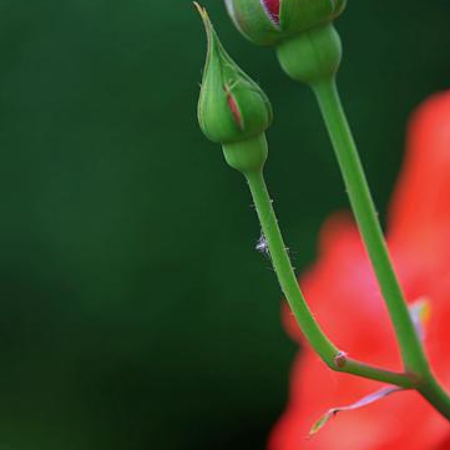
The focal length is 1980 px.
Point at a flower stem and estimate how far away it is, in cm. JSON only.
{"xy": [369, 225], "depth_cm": 31.5}
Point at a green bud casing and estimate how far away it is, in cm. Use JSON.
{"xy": [229, 96], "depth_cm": 32.3}
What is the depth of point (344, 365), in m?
0.311
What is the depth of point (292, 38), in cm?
32.9
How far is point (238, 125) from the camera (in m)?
0.325
